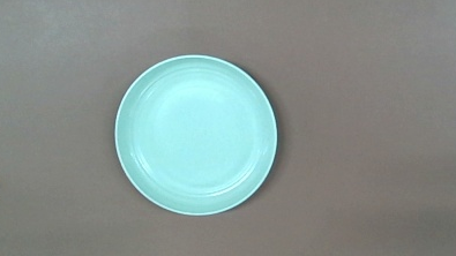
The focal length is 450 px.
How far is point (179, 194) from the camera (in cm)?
57.2
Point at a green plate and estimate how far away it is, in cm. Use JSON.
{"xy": [196, 135], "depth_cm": 56.7}
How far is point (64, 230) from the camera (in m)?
0.592
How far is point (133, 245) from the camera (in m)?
0.593
